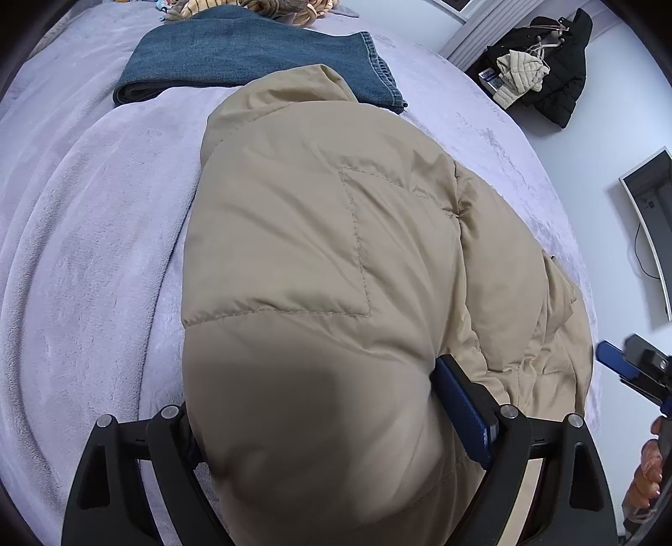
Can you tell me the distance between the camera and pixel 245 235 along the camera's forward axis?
8.5 centimetres

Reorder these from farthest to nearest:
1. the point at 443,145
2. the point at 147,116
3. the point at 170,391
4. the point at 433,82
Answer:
the point at 433,82, the point at 443,145, the point at 147,116, the point at 170,391

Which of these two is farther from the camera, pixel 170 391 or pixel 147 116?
pixel 147 116

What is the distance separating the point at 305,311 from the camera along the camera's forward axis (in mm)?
77

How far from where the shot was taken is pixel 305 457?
6.6 centimetres

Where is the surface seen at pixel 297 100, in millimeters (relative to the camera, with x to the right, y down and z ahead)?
(-23, -112, 126)

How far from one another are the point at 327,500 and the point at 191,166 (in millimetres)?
250

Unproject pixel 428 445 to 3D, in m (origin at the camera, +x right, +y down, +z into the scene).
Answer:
(0.037, 0.063, 0.084)

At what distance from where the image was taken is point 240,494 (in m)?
0.063

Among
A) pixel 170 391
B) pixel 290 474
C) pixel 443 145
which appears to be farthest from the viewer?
pixel 443 145

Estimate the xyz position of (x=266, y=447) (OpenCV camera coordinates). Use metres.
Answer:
(-0.021, 0.048, 0.065)

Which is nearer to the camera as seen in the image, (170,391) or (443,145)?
(170,391)

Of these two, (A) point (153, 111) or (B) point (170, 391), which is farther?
(A) point (153, 111)

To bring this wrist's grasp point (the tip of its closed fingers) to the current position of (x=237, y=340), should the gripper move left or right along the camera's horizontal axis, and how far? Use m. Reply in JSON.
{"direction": "left", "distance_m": 0.030}

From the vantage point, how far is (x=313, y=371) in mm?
72

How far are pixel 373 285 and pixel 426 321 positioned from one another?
2.7 cm

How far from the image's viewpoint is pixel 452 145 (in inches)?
15.24

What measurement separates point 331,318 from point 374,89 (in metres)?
0.398

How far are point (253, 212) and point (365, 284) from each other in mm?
47

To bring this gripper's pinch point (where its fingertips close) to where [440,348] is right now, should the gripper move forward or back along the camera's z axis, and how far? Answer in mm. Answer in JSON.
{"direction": "back", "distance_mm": 26}

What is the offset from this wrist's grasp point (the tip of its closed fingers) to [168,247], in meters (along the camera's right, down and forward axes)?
(-0.127, -0.065, 0.036)

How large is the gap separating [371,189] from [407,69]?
674mm

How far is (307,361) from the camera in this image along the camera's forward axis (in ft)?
0.239

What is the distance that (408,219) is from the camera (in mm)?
99

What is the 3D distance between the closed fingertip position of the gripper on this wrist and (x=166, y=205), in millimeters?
174

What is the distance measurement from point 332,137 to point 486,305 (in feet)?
0.353

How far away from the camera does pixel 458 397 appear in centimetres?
8.0
